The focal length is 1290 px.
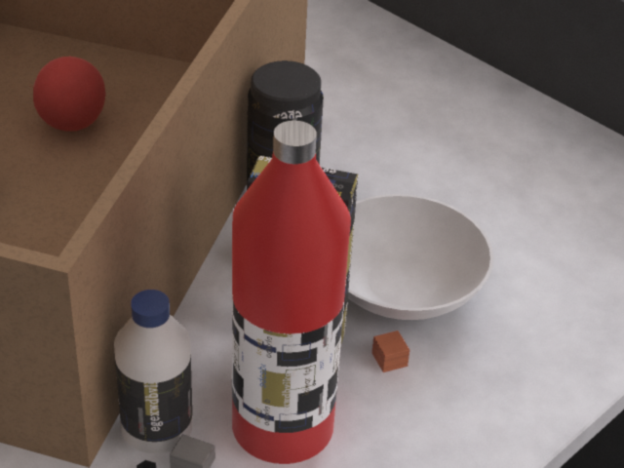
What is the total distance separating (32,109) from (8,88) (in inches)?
2.07

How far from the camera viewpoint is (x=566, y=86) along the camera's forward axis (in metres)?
1.470

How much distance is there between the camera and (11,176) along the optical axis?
52.75 inches

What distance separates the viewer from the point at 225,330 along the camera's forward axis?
1.189 metres

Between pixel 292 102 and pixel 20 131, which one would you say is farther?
pixel 20 131

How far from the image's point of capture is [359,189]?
1.353 metres

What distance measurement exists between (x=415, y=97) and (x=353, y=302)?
0.351 meters

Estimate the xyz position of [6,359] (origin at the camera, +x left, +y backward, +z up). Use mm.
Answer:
(239, -1003, -98)

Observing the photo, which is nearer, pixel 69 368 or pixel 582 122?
pixel 69 368

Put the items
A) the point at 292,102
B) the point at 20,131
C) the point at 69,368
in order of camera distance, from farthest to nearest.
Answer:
the point at 20,131 → the point at 292,102 → the point at 69,368

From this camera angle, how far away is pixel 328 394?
3.422 feet

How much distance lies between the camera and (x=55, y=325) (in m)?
0.959

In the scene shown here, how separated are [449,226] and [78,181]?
1.276ft

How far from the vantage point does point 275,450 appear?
1063 millimetres

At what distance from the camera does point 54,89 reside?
134.8cm

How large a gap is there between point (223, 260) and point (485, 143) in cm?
34.5

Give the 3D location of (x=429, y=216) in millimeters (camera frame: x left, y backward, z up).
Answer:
(-116, -1277, 17)
